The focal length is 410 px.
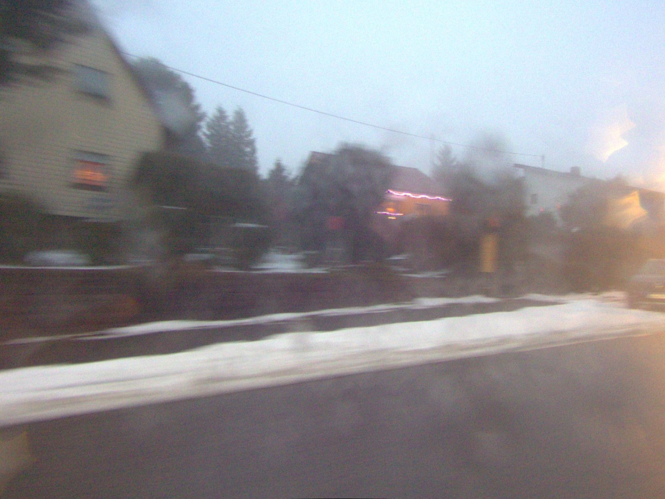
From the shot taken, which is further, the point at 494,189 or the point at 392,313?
the point at 494,189

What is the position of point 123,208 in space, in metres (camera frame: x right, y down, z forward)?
(-7.32, -1.38, 14.62)

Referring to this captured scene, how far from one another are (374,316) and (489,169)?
6.30 meters

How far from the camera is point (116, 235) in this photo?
7.27 metres

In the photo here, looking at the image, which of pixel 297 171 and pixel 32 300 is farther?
pixel 297 171

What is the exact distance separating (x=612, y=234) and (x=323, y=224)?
1569 cm

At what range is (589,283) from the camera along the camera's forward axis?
1684 cm

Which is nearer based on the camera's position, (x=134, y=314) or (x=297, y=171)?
(x=134, y=314)

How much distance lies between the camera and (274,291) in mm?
8461

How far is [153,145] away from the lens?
13317mm

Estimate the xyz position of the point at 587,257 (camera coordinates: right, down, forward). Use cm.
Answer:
(1049, 31, 1655)

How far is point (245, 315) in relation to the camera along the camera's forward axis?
798 cm

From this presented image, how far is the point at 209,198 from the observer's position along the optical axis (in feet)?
46.7

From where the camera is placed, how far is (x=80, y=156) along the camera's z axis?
14025 millimetres

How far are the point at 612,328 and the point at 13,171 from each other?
16.5m

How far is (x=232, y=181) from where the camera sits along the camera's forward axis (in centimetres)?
1468

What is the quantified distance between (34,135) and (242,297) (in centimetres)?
1018

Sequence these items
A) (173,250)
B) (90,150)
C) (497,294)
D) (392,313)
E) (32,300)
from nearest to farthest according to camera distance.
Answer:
(32,300) < (173,250) < (392,313) < (497,294) < (90,150)

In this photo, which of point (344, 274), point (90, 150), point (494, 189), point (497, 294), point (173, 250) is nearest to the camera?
point (173, 250)

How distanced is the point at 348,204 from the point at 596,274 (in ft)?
38.0

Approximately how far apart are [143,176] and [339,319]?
875cm

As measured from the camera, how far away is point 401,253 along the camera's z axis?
11.9m

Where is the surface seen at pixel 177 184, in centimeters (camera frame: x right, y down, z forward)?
(-502, -204, 1342)
